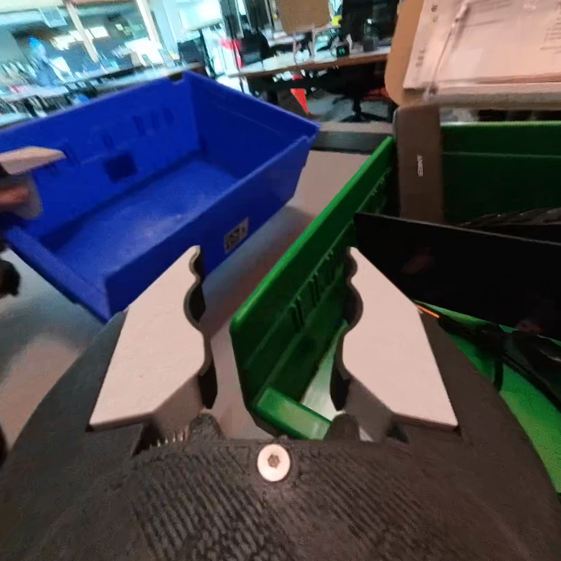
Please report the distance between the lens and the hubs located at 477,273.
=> 18.9 centimetres.
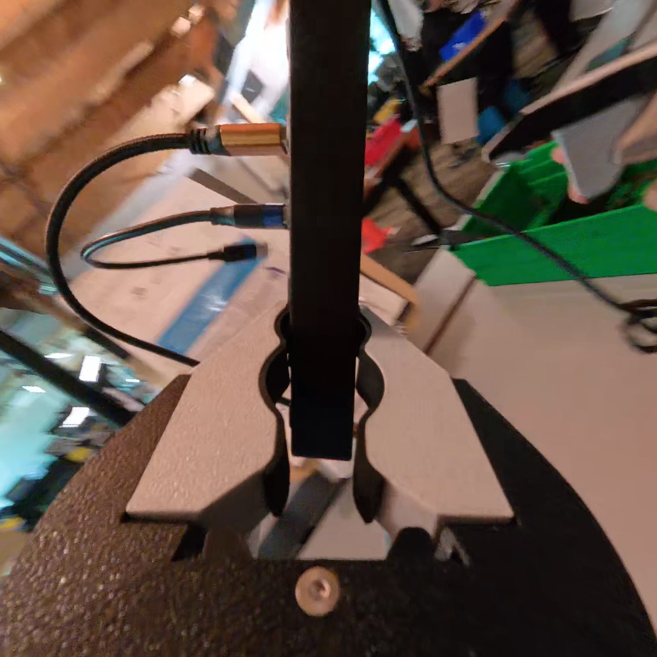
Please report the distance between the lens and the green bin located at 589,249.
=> 42.7 centimetres.
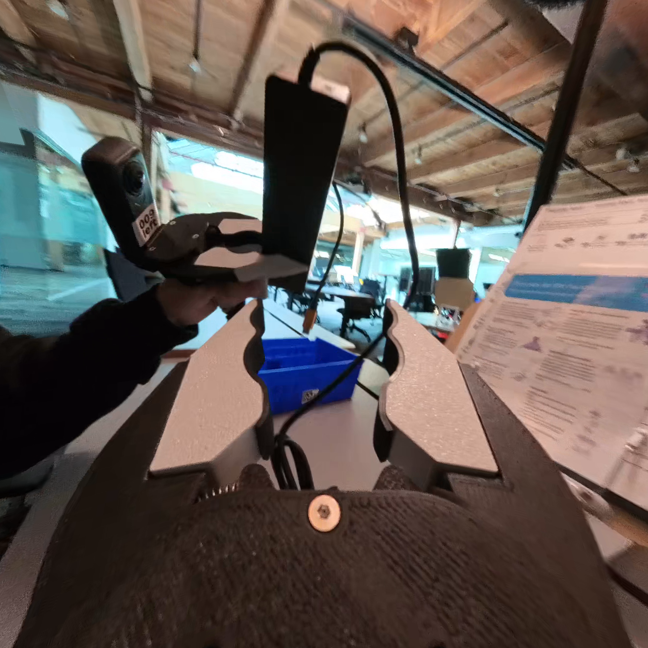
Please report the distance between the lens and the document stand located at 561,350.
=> 38.0 centimetres.
